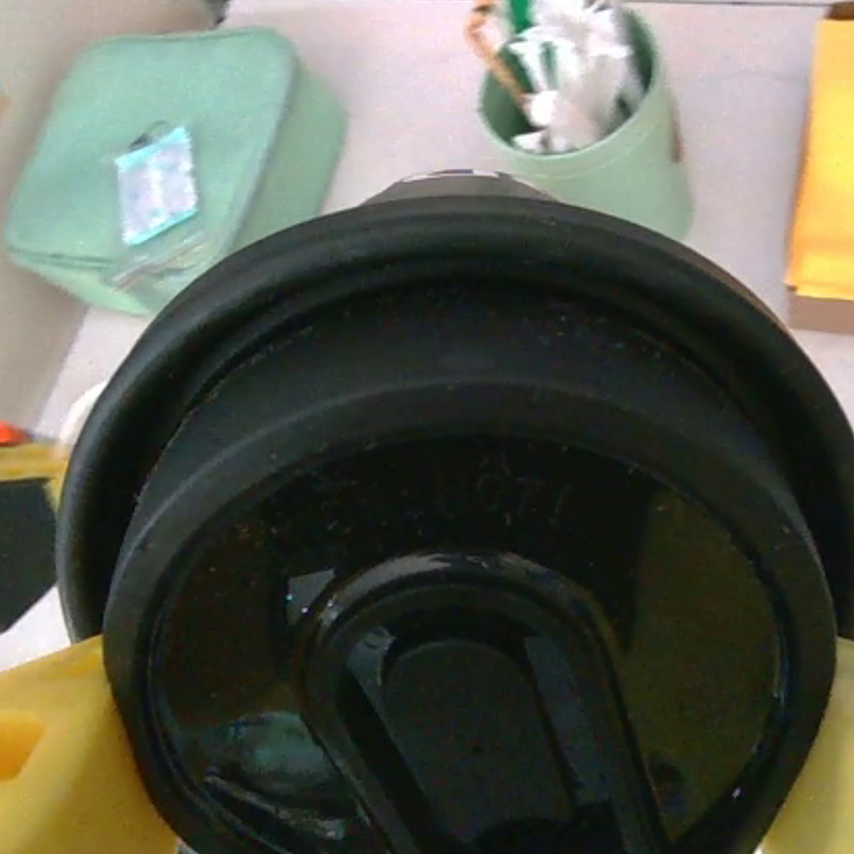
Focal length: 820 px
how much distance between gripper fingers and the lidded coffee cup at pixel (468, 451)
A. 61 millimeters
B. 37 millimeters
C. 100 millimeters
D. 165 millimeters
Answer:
B. 37 millimeters
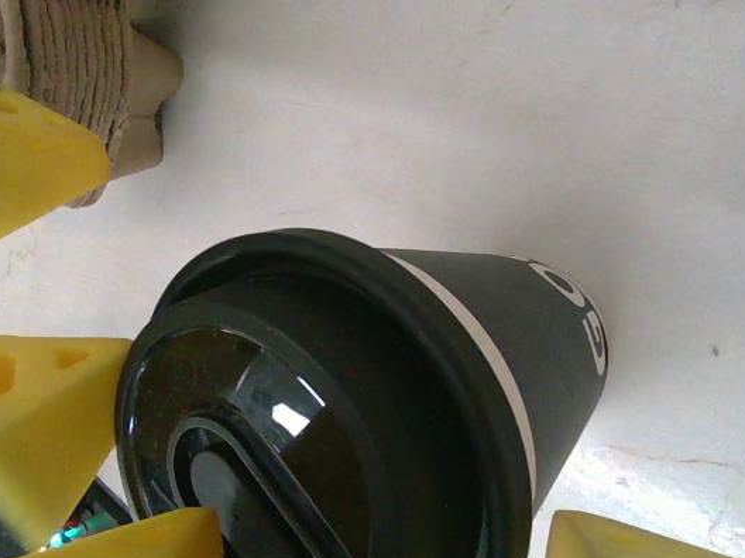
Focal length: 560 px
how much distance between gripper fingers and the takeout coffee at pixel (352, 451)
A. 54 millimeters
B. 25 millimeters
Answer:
B. 25 millimeters
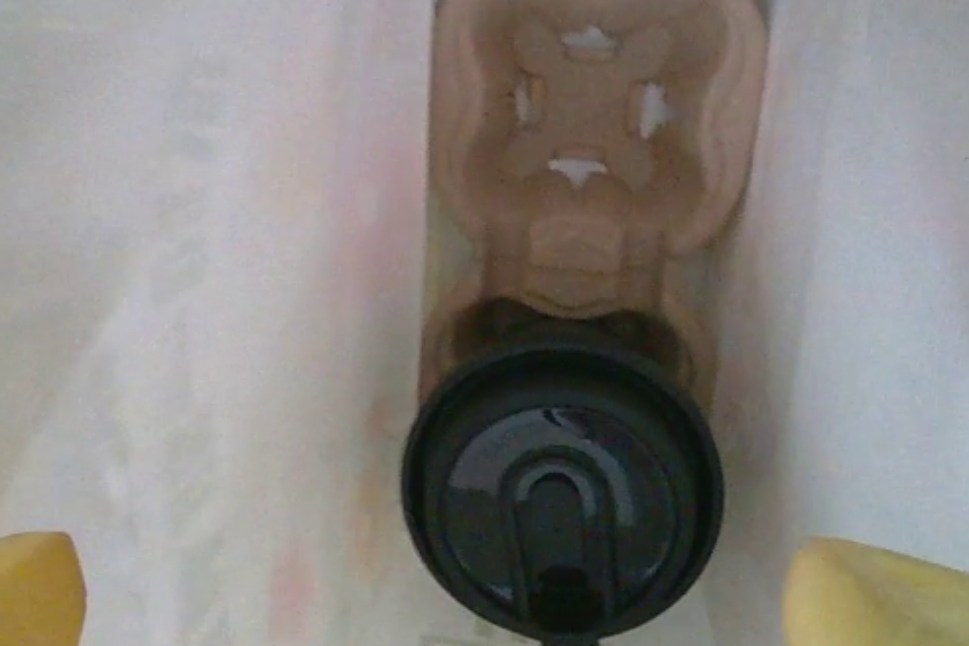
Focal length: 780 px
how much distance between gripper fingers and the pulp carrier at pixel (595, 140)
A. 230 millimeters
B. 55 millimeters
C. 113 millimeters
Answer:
A. 230 millimeters
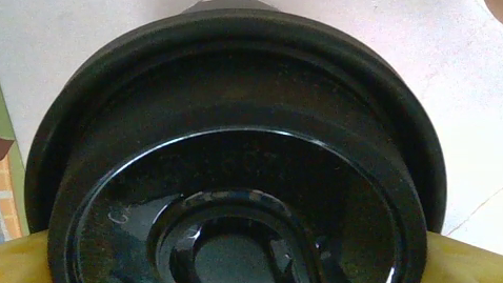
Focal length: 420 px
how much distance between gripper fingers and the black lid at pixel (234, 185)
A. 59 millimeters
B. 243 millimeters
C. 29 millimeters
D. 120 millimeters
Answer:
C. 29 millimeters
